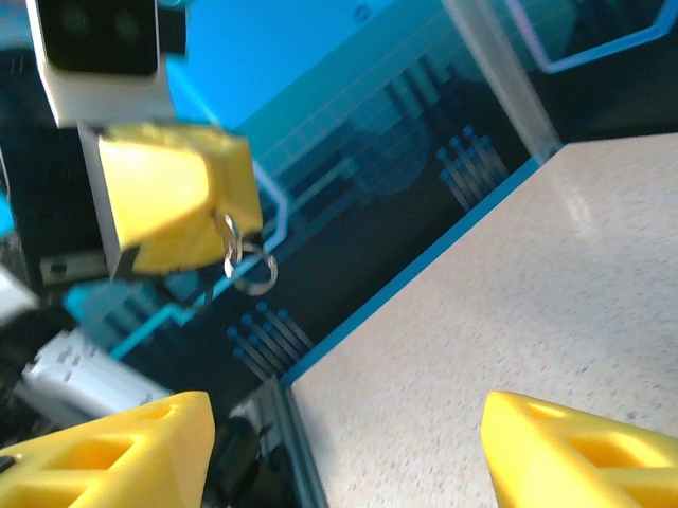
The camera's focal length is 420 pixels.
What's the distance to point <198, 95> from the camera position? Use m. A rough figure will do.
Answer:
Around 0.70 meters.
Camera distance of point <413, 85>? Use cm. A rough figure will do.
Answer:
Around 79 centimeters.
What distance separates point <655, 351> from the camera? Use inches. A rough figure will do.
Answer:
Around 15 inches.
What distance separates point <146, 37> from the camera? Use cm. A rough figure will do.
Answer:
Around 17 centimeters.
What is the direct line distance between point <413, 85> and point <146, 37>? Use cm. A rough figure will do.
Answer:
Around 70 centimeters.
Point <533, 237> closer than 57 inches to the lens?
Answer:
Yes.
